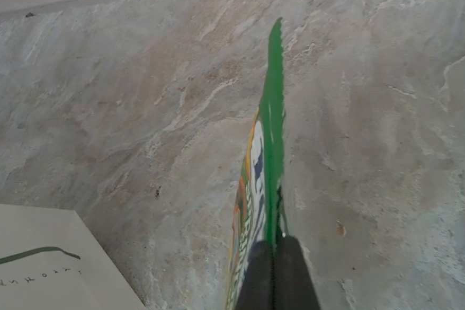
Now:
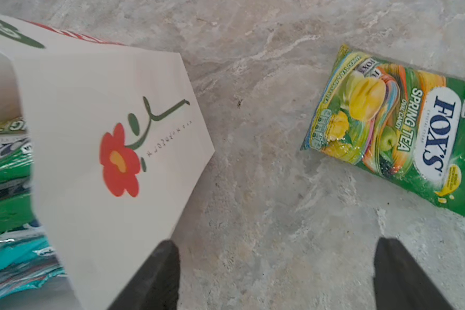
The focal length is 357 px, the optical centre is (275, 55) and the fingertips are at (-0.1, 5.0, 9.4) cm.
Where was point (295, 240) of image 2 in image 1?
out of view
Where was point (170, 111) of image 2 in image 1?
[9, 259]
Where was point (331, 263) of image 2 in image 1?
out of view
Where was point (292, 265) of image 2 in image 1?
out of view
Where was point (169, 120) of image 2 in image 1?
out of view
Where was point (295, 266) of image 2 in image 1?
out of view
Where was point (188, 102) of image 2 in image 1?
[55, 246]
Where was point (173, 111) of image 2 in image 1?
[16, 259]
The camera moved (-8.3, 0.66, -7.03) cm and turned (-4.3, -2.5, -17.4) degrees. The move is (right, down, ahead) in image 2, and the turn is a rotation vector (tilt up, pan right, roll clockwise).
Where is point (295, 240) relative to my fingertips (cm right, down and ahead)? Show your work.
In image 1: out of view, so can't triangulate
Estimated depth ≈ 33.6 cm
Right of the camera ≈ 1.9 cm
Down from the camera ≈ 16.2 cm
Offset = (right, down, depth) - fingertips = (1.9, 16.2, 33.6) - (-0.1, 5.0, 9.4) = (2.0, 11.2, 24.2) cm
Would the fingertips close on that exact spot? no
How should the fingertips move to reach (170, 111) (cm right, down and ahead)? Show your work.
In image 1: (9, 259)
Lens distortion: small
With the camera's turn undone = (9, 259) rotated by (4.3, 2.5, 17.4) degrees = (-2, 140)
Disparity in x = -2 - 170 = -172 px
Pixels from centre = -2 - 275 = -277 px
Depth = (focal length · move right - pixels from centre · move ahead) / disparity = (357 · (-8.3) - (-277) · (-7.03)) / (-172) = (-2963.1 - 1947.31) / (-172) = -4910.41 / (-172) = 28.5 cm
Right of the camera ≈ -8.4 cm
Down from the camera ≈ 4.1 cm
Offset = (right, down, depth) - fingertips = (-8.4, 4.1, 28.5) - (-0.1, 5.0, 9.4) = (-8.3, -0.9, 19.1) cm
Would the fingertips close on that exact spot? no
